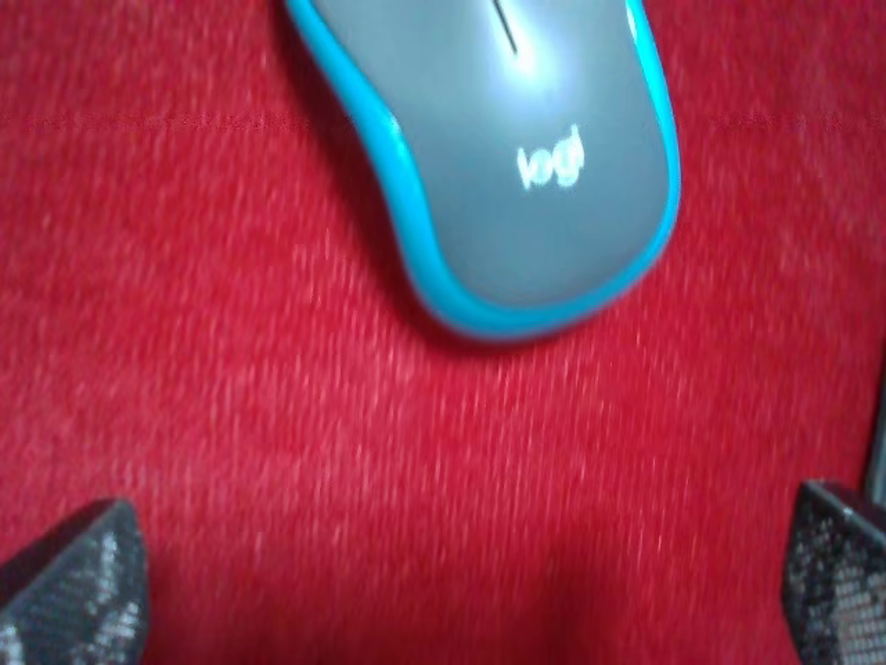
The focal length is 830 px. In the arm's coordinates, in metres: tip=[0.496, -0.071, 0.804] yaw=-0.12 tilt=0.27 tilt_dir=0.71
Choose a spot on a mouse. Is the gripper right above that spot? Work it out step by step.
Mouse: at (515, 125)
Where the gripper would land: (407, 424)
Error right in the picture ≈ 0.012 m
Error up in the picture ≈ 0.061 m
Picture right, in the arm's axes = (cos(yaw), sin(yaw)) = (cos(-0.12), sin(-0.12)) = (0.993, -0.120)
Picture up, in the arm's axes = (-sin(yaw), cos(yaw)) = (0.120, 0.993)
Move = error right × picture right + error up × picture up = 0.012 × (0.993, -0.120) + 0.061 × (0.120, 0.993) = (0.019, 0.059) m
Target = tip + move = (0.496, -0.071) + (0.019, 0.059) = (0.515, -0.012) m
Length of the move = √(0.019² + 0.059²) = 0.062 m
Lined up (within 0.02 m)? 0.062 ≥ 0.02, so no
